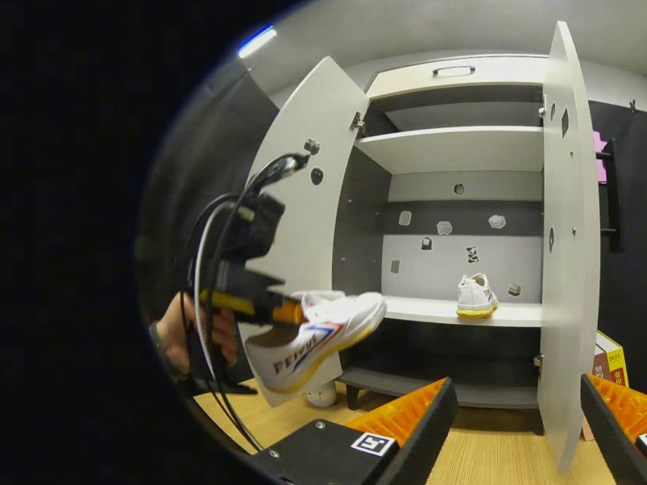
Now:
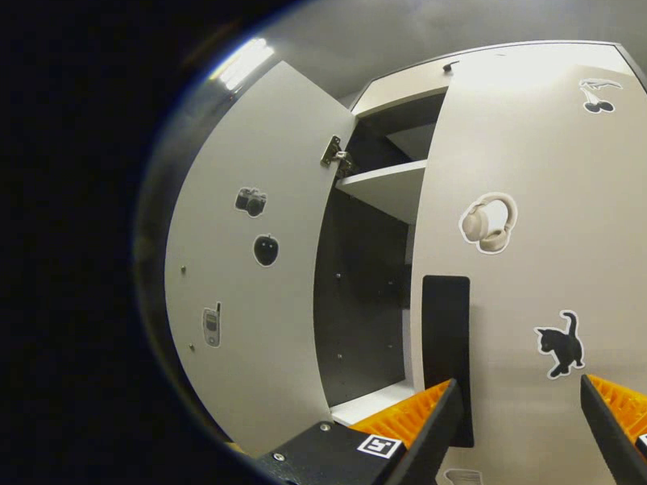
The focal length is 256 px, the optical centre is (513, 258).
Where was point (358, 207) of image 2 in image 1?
[364, 159]
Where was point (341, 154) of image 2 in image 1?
[360, 123]
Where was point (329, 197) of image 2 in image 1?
[351, 150]
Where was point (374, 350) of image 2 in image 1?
[362, 261]
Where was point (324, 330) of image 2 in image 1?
[337, 237]
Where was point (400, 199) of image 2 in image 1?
[394, 155]
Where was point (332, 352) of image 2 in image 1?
[339, 254]
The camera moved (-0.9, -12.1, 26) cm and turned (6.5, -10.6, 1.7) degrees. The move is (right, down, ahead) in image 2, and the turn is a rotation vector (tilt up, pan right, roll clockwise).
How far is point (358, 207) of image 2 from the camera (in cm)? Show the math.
Match in image 1: (364, 159)
Lens distortion: too large to triangulate
Estimated depth: about 42.4 cm
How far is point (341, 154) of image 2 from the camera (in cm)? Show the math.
Match in image 1: (360, 123)
Lens distortion: too large to triangulate
Estimated depth: about 33.4 cm
